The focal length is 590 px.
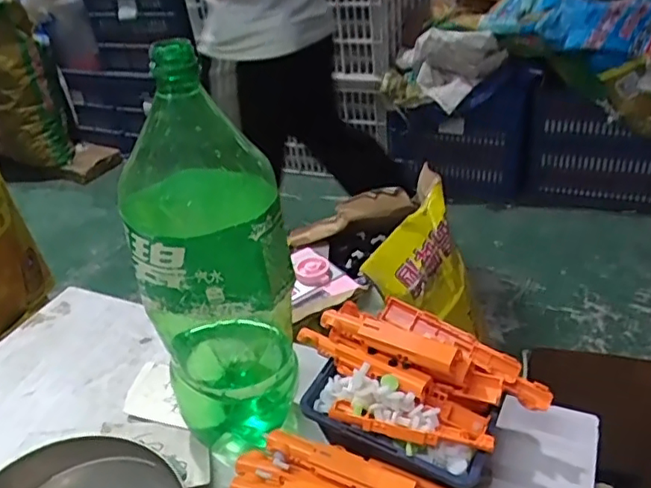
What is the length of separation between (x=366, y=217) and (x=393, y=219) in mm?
39

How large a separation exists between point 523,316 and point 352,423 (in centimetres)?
120.4

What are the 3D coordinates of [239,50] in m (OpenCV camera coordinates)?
(-0.168, -0.378, 1.158)

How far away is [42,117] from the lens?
2.092 m

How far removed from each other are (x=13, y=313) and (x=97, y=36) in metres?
1.217

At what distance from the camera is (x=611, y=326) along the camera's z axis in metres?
1.461

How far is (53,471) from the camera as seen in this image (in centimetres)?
40.9

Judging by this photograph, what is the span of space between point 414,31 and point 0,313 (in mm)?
1170

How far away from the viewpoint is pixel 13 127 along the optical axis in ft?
7.080

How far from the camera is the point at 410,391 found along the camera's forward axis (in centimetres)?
45.0

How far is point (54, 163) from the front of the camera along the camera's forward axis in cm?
218.1

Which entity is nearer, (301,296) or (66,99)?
(301,296)

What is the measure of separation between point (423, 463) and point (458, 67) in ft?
4.314

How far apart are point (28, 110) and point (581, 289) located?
188.5 centimetres

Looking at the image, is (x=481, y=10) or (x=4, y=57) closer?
(x=481, y=10)

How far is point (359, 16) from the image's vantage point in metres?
1.620

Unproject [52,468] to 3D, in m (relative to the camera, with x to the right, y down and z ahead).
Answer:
(-0.188, 0.155, 0.410)

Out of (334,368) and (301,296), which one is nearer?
(334,368)

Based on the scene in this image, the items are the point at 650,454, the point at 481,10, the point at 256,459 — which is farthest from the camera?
the point at 481,10

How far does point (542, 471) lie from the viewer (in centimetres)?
46.4

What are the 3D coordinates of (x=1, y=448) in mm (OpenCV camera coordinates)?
(-284, 179, 520)

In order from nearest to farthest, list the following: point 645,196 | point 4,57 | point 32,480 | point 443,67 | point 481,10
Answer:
point 32,480 → point 481,10 → point 443,67 → point 645,196 → point 4,57

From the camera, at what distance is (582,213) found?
178.9 centimetres
